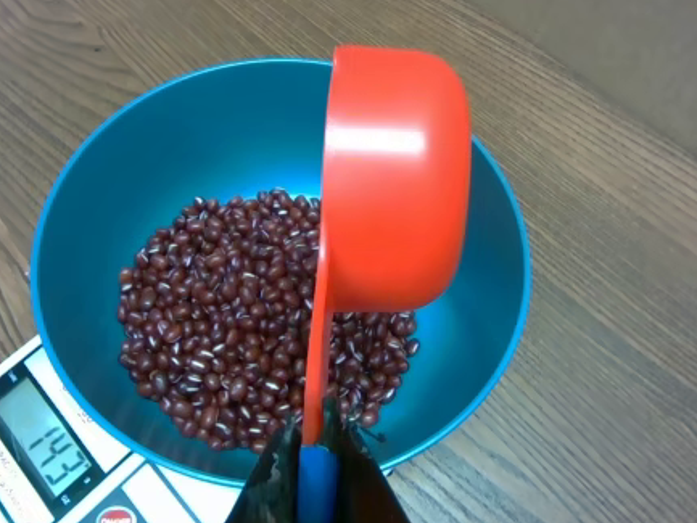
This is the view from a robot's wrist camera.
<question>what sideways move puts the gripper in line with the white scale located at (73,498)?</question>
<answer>About 10.6cm to the left.</answer>
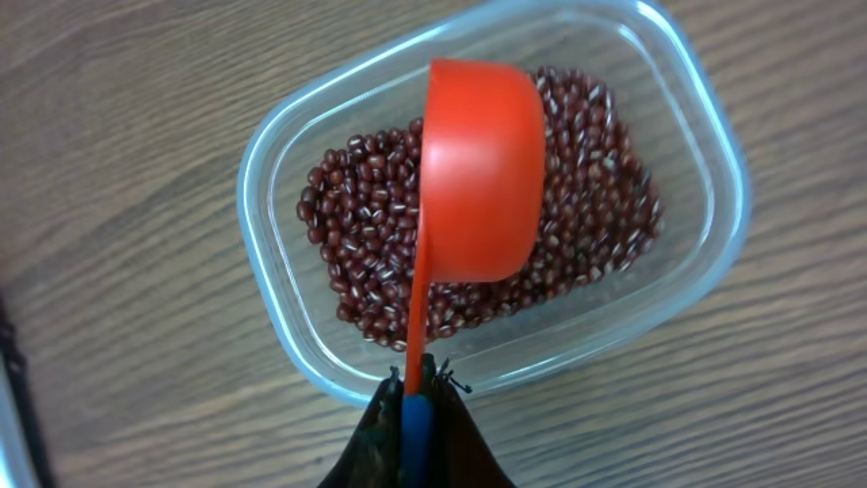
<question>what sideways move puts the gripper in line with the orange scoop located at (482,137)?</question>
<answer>About 1.2cm to the right.</answer>
